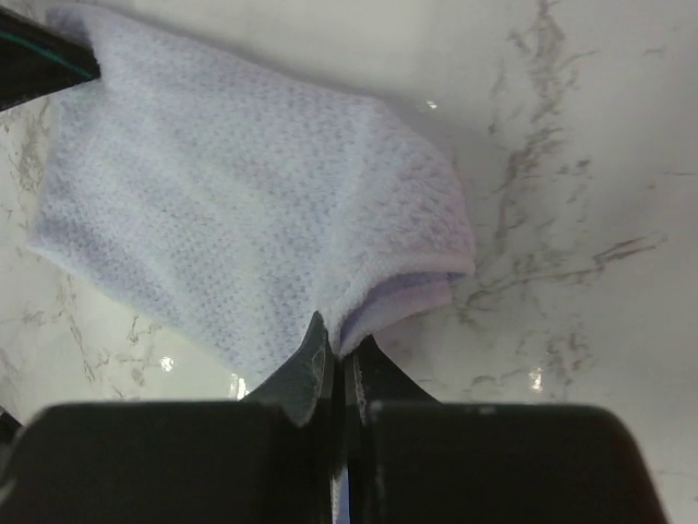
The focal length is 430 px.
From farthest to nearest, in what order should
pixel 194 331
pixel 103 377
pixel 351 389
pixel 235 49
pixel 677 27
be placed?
pixel 103 377 > pixel 194 331 > pixel 235 49 > pixel 677 27 > pixel 351 389

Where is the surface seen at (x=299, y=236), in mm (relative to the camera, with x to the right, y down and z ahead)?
(-19, -11, 170)

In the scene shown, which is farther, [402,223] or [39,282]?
[39,282]

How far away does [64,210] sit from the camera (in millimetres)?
227

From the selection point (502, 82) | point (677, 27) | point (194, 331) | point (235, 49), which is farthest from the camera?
point (194, 331)

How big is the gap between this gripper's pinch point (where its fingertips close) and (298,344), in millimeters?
41

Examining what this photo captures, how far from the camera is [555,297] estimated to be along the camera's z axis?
13.8 centimetres

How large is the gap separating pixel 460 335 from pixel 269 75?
0.398ft

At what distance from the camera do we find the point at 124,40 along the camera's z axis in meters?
0.18

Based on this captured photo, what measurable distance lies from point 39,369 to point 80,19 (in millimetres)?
289

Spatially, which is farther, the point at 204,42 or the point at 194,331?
the point at 194,331

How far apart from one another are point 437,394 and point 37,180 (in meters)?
0.27

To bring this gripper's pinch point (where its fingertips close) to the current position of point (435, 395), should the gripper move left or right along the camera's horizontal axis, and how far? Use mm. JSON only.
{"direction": "right", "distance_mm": 38}

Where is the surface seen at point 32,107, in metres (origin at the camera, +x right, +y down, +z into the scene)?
(-0.185, -0.091, 0.247)

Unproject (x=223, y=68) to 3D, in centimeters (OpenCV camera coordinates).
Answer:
(-4.9, -7.7, 16.8)

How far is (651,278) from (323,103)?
11.9 centimetres

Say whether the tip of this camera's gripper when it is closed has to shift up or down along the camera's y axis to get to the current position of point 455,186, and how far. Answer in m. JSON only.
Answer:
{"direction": "up", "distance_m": 0.046}

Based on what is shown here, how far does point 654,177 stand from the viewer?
11.6 cm

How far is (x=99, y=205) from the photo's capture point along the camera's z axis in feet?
0.72

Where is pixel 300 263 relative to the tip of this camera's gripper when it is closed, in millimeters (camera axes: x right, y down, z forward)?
(-17, -21, 24)

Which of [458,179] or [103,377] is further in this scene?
[103,377]

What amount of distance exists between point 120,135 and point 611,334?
0.22 metres

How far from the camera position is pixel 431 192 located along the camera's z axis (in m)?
0.14

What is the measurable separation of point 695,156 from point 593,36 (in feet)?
0.14

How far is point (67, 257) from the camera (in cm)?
23.0

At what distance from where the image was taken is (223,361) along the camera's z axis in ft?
0.69

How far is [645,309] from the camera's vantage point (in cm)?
12.7
